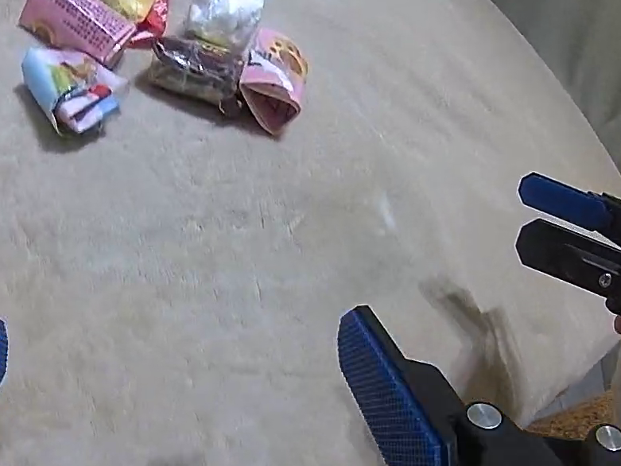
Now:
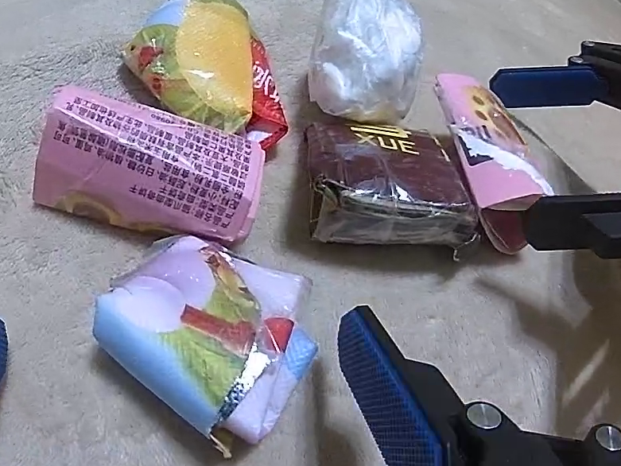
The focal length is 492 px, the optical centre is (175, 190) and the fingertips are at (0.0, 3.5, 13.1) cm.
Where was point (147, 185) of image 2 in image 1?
[71, 21]
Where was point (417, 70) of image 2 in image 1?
[253, 24]
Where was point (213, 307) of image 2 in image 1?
[75, 66]
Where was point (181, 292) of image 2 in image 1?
[65, 59]
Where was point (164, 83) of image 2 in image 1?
out of view
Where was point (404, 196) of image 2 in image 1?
[195, 63]
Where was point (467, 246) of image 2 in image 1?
[229, 105]
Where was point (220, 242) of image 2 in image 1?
[97, 61]
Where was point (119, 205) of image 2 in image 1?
[57, 30]
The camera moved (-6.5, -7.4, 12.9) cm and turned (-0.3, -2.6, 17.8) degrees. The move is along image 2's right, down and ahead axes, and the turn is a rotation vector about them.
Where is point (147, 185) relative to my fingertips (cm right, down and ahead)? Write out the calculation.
Match in image 1: (71, 21)
Lens distortion: too large to triangulate
Depth by eye ≈ 13.2 cm
Right of the camera = (x - centre x) × depth / focal length = (147 - 175) × 13.2 / 492 = -0.8 cm
Down from the camera = (y - centre y) × depth / focal length = (185 - 190) × 13.2 / 492 = -0.1 cm
From the fingertips = (right, down, depth) - fingertips = (-0.8, -0.1, 13.2) - (0.0, 3.5, 13.1) = (-0.8, -3.6, 0.1) cm
Would closing now pinch that exact spot? no
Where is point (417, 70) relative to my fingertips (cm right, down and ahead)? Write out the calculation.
Match in image 1: (253, 24)
Lens distortion: too large to triangulate
Depth by eye ≈ 16.6 cm
Right of the camera ≈ 9.2 cm
Down from the camera ≈ -4.5 cm
From the fingertips = (right, down, depth) - fingertips = (9.2, -4.5, 16.6) - (0.0, 3.5, 13.1) = (9.2, -8.0, 3.5) cm
Would closing now pinch that exact spot? no
